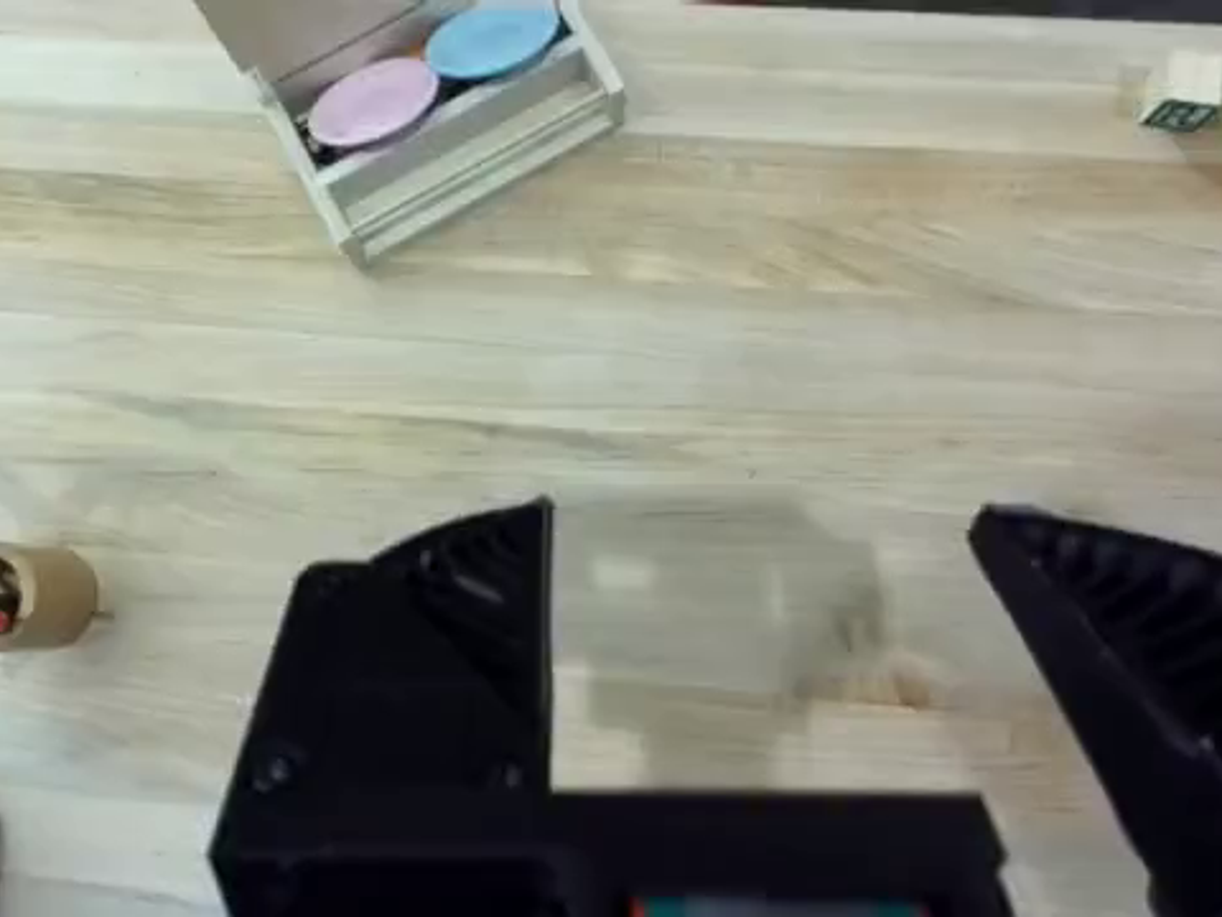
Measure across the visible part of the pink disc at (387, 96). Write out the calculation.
True size ≈ 7.9 cm
Opposite edges: (312, 134), (435, 73)
Size in pixels = √((435 − 312)² + (134 − 73)²) = 137 px
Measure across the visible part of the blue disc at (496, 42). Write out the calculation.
True size ≈ 7.9 cm
Opposite edges: (425, 49), (554, 37)
Size in pixels = √((554 − 425)² + (49 − 37)²) = 130 px
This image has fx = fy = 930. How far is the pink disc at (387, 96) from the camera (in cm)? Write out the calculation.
Depth = focal length × true size ÷ size in pixels = 930 × 7.9 ÷ 137 = 53.6 cm
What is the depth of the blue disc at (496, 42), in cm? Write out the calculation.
Depth = focal length × true size ÷ size in pixels = 930 × 7.9 ÷ 130 = 56.5 cm
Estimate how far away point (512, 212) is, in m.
0.560
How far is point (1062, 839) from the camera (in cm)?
48.3
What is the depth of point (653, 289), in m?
0.546
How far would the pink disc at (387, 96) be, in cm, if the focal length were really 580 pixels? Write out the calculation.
Depth = focal length × true size ÷ size in pixels = 580 × 7.9 ÷ 137 = 33.4 cm
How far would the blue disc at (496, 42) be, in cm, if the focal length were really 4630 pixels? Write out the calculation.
Depth = focal length × true size ÷ size in pixels = 4630 × 7.9 ÷ 130 = 281.4 cm
